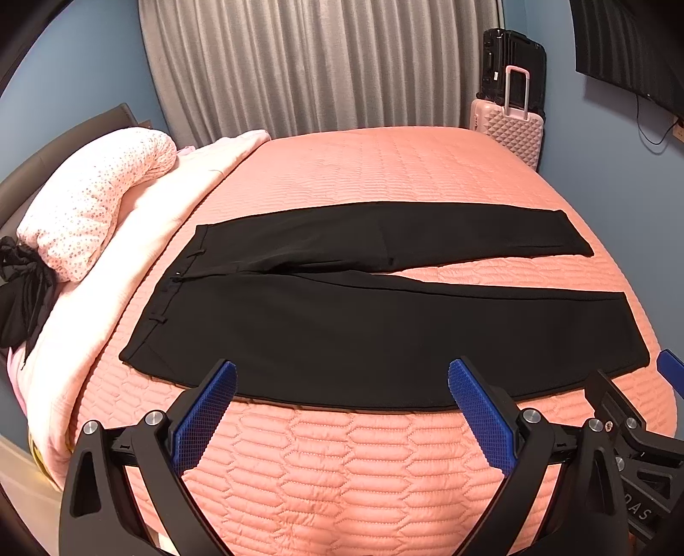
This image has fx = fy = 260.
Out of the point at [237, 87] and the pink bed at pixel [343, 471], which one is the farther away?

the point at [237, 87]

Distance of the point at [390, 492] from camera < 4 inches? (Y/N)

N

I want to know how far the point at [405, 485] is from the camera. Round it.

9 inches

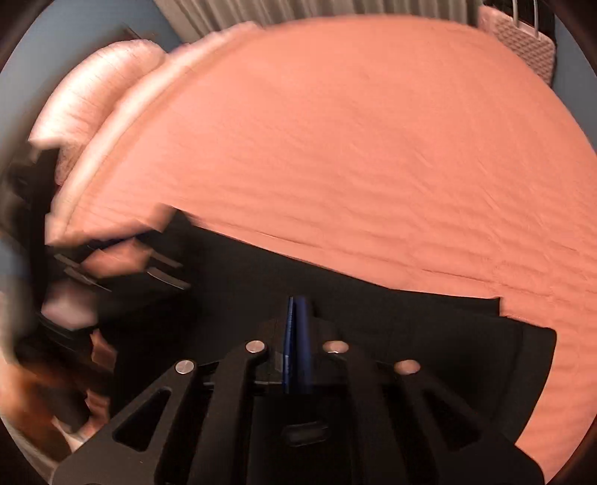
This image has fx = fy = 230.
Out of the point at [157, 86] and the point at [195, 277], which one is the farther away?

the point at [157, 86]

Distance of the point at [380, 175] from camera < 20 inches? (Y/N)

Y

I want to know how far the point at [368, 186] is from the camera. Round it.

8 inches

